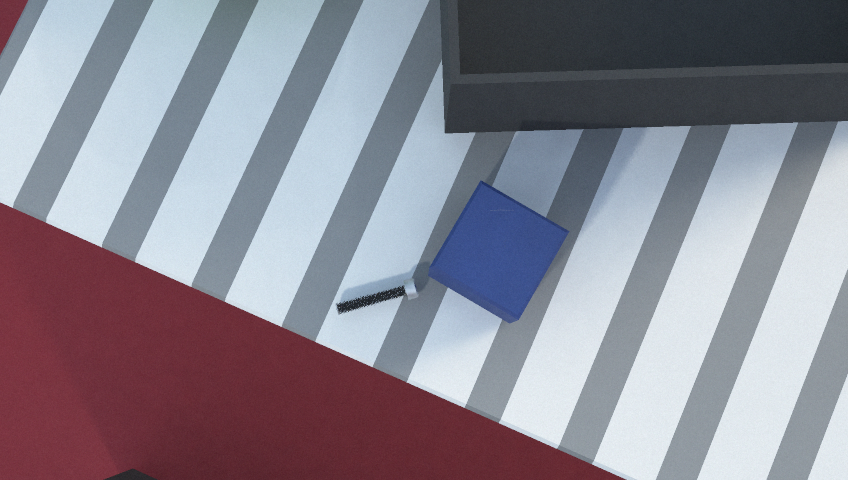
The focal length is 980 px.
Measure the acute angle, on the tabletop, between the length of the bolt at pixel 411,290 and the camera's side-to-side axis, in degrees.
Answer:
16
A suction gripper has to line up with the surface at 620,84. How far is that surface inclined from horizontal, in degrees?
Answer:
90
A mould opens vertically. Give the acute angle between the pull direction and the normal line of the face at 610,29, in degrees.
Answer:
0
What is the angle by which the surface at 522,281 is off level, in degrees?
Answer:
0
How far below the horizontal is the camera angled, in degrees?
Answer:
83
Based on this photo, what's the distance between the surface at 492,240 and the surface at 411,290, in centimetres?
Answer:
5
